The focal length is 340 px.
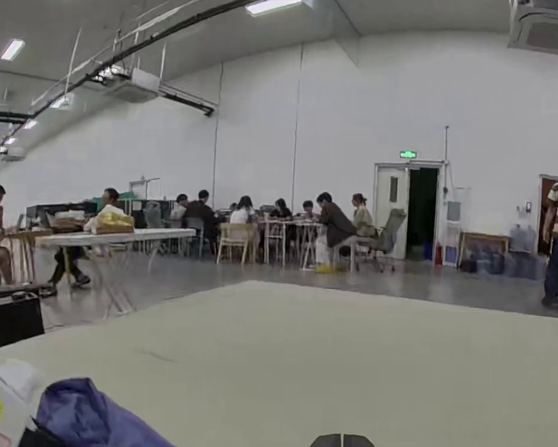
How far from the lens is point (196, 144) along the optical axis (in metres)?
9.47

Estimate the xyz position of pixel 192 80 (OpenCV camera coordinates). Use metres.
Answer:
(-2.690, -4.344, 9.700)

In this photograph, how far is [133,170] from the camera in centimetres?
1033.9

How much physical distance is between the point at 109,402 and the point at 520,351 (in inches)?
34.68

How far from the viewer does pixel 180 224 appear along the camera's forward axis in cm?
629.3

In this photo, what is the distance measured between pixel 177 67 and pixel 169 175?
3.22m

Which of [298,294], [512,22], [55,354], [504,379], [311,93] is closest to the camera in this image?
[504,379]

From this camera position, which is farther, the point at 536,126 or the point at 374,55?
the point at 374,55

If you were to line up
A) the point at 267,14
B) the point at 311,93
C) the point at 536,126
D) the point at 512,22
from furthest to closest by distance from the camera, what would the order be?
the point at 311,93
the point at 267,14
the point at 536,126
the point at 512,22

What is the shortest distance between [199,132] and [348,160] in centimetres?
449.9

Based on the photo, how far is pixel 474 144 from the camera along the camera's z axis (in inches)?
234.07

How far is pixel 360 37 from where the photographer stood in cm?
712.1

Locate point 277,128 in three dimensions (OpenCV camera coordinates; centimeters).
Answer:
(-9.2, -232.4, 816.8)

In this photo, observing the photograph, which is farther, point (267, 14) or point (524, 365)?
point (267, 14)

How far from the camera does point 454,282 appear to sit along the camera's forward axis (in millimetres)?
4506

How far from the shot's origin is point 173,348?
747 millimetres

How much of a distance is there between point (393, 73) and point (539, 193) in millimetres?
3961

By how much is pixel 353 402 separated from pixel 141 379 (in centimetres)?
40.7

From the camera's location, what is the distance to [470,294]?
3.70 m

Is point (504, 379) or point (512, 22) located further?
point (512, 22)

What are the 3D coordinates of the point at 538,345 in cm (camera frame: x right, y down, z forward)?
(69.4, 30.5, 67.9)

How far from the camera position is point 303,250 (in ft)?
18.59

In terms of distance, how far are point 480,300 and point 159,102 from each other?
34.441 ft
